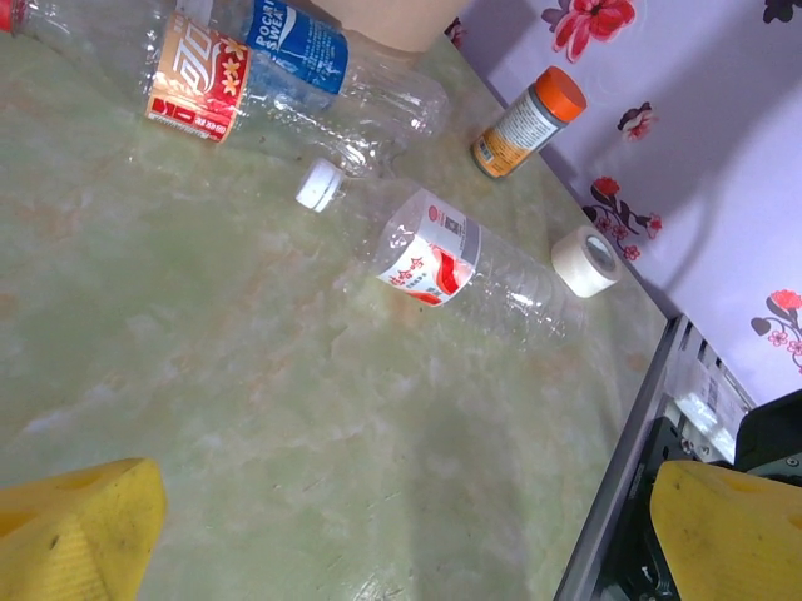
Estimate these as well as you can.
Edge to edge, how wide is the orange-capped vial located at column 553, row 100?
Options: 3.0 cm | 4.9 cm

4.9 cm

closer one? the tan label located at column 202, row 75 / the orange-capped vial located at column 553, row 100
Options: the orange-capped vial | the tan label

the tan label

